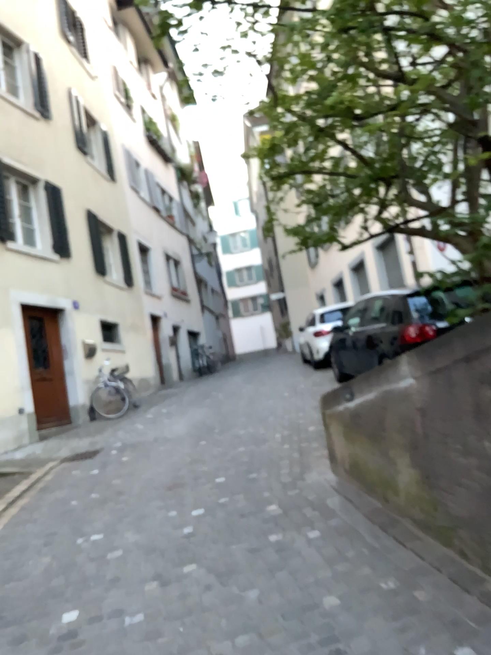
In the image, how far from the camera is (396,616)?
7.99 ft

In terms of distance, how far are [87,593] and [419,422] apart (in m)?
2.15

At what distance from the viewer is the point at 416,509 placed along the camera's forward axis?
3.17 metres

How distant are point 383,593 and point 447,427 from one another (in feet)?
2.84

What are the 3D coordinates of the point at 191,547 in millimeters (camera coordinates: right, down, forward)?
(-336, 1452, 3543)

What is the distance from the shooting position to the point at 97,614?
297 centimetres

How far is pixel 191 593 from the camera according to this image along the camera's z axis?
9.77ft

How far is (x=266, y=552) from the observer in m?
3.28

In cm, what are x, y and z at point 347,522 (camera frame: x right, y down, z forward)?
(65, 127, 350)

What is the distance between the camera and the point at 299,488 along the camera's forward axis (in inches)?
165

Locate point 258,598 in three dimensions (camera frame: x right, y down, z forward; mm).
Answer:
(71, 1407, 2801)

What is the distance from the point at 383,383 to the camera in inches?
137

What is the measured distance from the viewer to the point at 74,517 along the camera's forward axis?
182 inches

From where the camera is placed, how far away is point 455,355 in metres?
2.81
